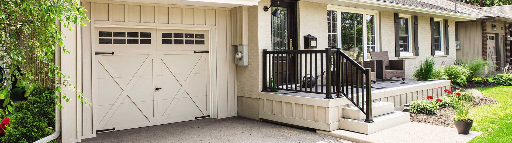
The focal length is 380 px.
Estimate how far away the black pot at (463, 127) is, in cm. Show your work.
Edge pixels: (453, 123), (472, 123)
Real span ≈ 27.9 cm
Span in the image = 472 − 453 = 19 px
Distance from the camera = focal length × real span ÷ span in the image = 380 × 27.9 ÷ 19 = 558.0 cm
